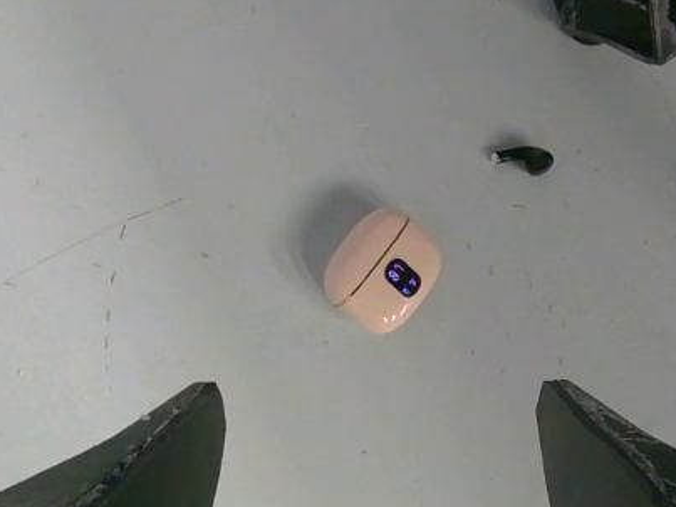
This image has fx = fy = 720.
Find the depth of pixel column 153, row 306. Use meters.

approximately 0.311 m

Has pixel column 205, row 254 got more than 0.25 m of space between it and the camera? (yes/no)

yes

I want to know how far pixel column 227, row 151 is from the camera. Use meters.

approximately 0.327 m

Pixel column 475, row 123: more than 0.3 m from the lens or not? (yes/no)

yes

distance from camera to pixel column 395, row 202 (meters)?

approximately 0.350 m

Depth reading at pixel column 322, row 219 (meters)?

approximately 0.338 m

